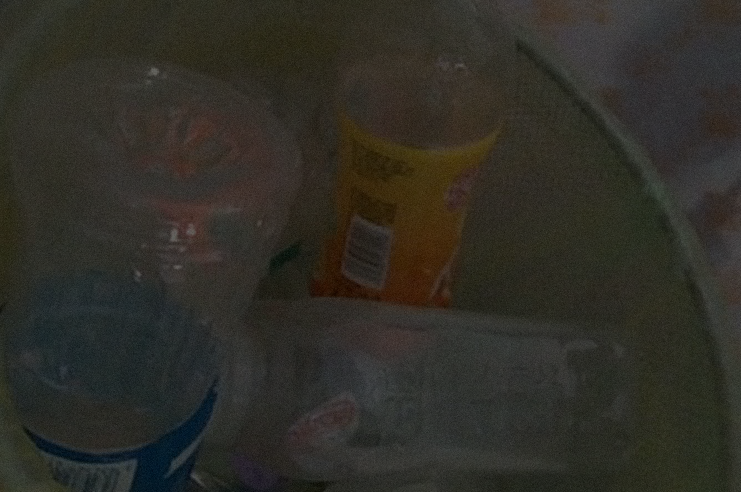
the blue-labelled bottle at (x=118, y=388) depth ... 19 cm
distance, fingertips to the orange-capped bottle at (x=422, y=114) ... 22 cm
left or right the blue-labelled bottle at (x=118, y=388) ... left
